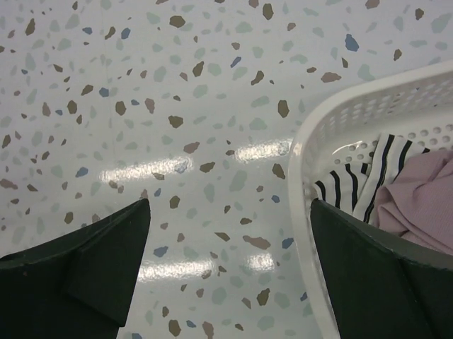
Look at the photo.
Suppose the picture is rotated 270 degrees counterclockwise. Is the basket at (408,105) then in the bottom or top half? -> bottom
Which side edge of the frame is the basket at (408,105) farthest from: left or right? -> left
